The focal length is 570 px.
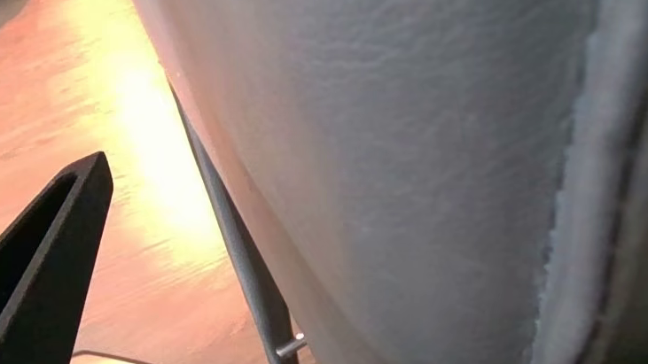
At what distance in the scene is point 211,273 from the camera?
90.4 cm

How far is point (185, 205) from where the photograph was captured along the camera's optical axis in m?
1.008

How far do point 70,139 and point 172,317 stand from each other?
54.1cm

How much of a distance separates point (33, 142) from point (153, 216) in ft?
1.356

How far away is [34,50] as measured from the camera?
57.73 inches

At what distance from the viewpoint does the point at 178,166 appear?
108.0cm

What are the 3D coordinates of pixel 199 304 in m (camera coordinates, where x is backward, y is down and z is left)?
(-0.869, 0.189, 0.194)

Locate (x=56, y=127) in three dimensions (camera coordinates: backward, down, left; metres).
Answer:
(-1.224, -0.119, 0.593)

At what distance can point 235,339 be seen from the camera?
82.0 cm

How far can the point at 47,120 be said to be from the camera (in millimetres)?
1244

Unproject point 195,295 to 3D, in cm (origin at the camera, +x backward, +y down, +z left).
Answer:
(-88.0, 17.8, 20.2)

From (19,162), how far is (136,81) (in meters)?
0.312

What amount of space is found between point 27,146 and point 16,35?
20.47 inches

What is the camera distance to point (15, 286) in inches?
3.44

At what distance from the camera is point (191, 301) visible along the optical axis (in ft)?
2.866

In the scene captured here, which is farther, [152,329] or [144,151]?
[144,151]

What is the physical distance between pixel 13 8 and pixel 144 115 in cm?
80.8

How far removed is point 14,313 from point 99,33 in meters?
1.549

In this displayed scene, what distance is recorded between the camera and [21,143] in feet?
3.960
